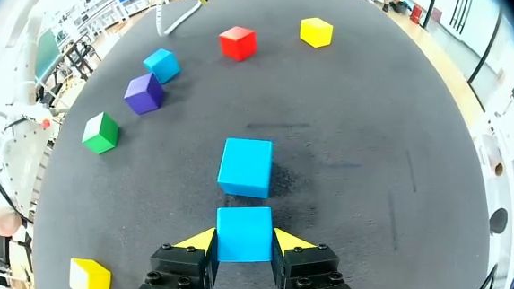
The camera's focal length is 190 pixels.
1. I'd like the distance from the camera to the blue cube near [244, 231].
approximately 4 inches
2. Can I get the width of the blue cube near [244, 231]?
approximately 1 inch
